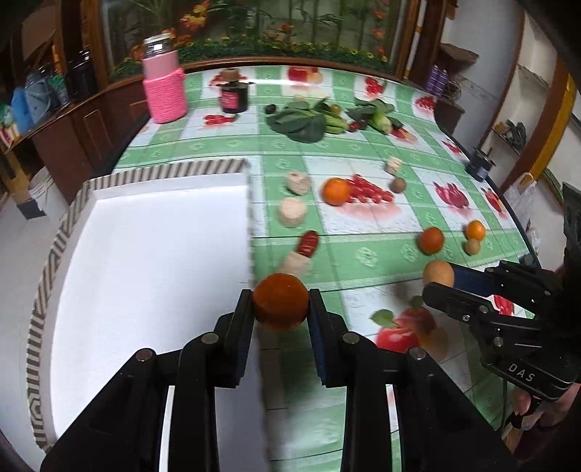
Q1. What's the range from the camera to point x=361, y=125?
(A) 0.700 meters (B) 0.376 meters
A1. B

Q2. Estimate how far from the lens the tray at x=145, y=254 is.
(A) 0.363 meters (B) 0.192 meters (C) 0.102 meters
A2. B

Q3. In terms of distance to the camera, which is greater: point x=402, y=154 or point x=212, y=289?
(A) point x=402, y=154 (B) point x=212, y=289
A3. A

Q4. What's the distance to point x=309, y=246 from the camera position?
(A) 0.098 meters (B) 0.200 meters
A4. B

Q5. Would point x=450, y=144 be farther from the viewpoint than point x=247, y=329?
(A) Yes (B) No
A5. A

